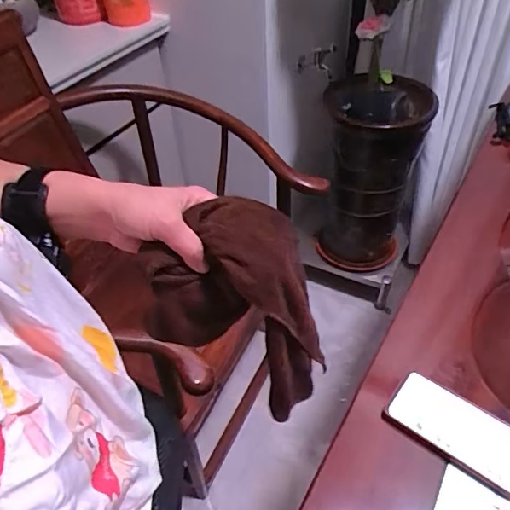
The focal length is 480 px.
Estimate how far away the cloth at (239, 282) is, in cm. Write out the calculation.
Opposite edges: (275, 208), (275, 420)
Physical span ≈ 20.5 cm
Span in pixels = 420 - 208 = 212 px
Depth = focal length * physical span / span in pixels = 480 * 20.5 / 212 = 46.4 cm
